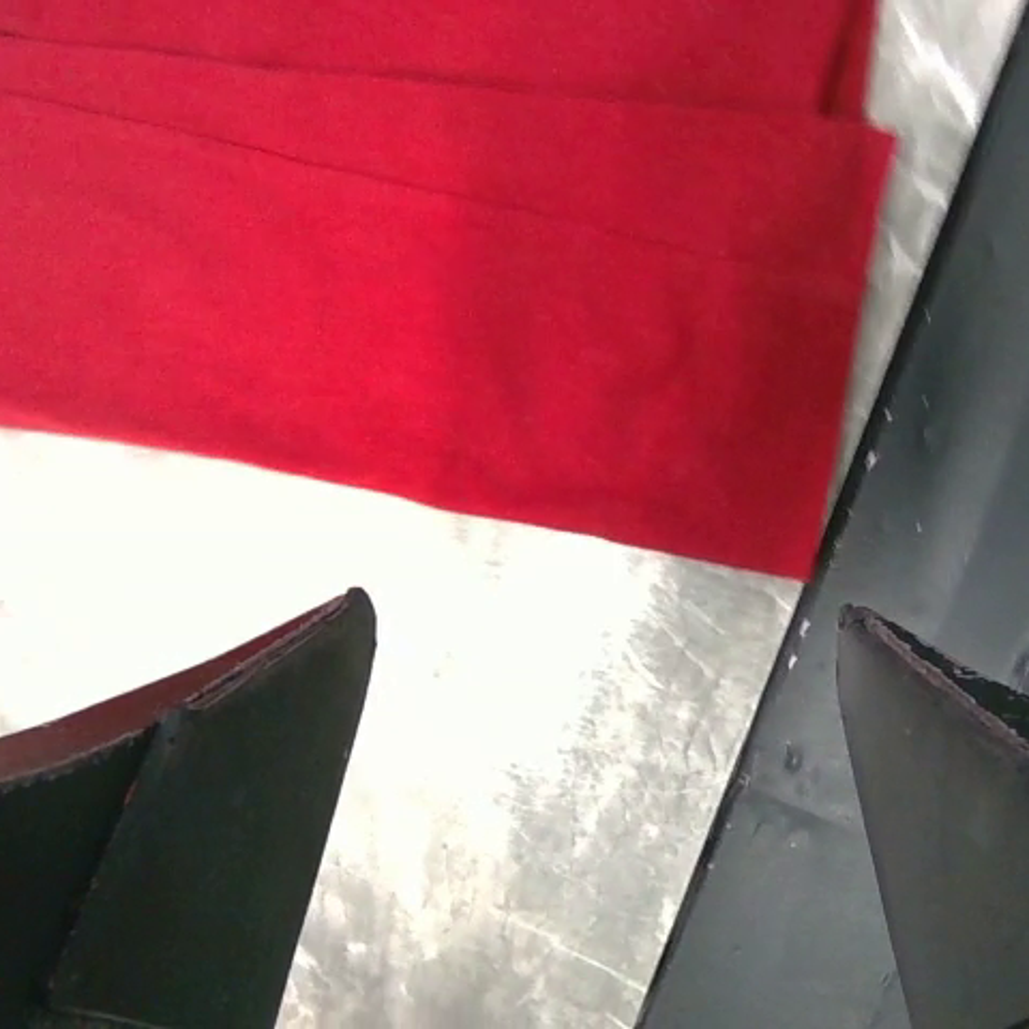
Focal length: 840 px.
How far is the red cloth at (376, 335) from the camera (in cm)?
25.4
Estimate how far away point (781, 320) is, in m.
0.232
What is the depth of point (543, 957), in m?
0.290
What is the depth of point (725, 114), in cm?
22.4
